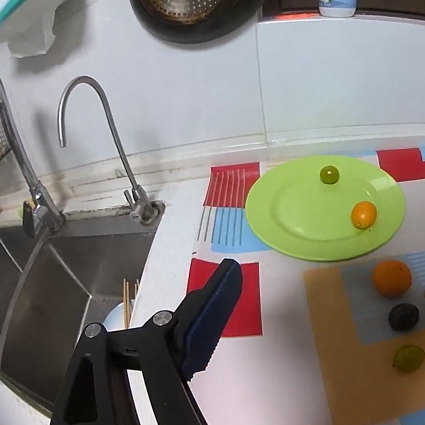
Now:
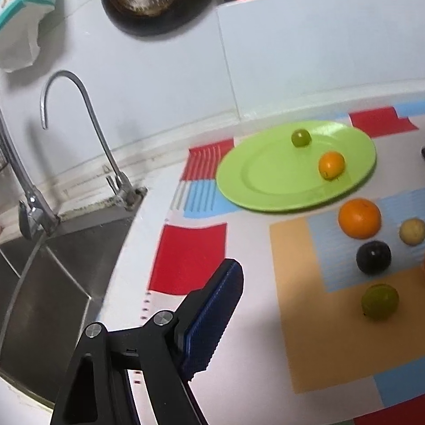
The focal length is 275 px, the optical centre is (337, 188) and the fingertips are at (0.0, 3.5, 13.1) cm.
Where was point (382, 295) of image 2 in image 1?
[412, 354]
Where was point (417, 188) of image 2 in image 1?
out of view
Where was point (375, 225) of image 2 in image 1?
[406, 286]
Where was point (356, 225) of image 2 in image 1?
[389, 285]
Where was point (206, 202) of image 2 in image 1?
[234, 235]
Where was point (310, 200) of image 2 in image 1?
[342, 250]
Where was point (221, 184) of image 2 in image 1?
[250, 218]
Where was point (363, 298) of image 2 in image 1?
[396, 355]
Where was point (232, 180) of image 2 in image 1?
[262, 215]
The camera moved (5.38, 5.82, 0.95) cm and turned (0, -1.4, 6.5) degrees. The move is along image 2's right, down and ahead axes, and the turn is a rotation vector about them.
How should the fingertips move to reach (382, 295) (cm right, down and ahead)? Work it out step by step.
Same point in image 1: (412, 354)
Lens distortion: too large to triangulate
Depth by eye ≈ 19.1 cm
Right of the camera ≈ 3.3 cm
Down from the camera ≈ 7.9 cm
Offset = (right, down, depth) - fingertips = (3.3, 7.9, 19.1) - (0.0, 3.5, 13.1) = (3.3, 4.4, 6.0) cm
Would closing now pinch that exact spot? no
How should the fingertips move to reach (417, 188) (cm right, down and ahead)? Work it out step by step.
Same point in image 1: out of view, so can't triangulate
Depth by eye ≈ 32.4 cm
Right of the camera ≈ 9.7 cm
Down from the camera ≈ 0.0 cm
Offset = (right, down, depth) - fingertips = (9.7, 0.0, 32.4) - (0.0, 3.5, 13.1) = (9.7, -3.5, 19.3) cm
Would closing now pinch that exact spot? no
